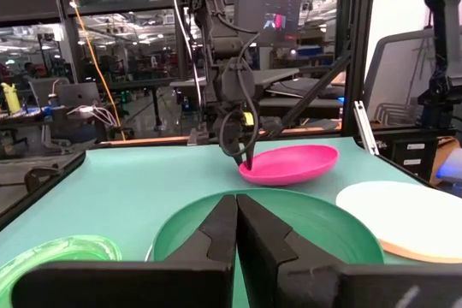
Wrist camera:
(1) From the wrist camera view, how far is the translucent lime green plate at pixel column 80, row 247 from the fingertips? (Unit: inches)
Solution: About 14.1 inches.
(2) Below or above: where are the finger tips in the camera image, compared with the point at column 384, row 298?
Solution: The finger tips appear above the point at column 384, row 298 in the camera image.
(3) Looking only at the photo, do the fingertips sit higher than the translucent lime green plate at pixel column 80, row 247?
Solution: Yes.
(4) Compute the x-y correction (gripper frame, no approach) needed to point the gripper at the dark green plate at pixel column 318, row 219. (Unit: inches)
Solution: It's 5.4 inches right and 5.9 inches down in the gripper's frame.
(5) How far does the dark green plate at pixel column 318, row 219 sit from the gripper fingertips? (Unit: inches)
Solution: Around 11.8 inches, I'd say.
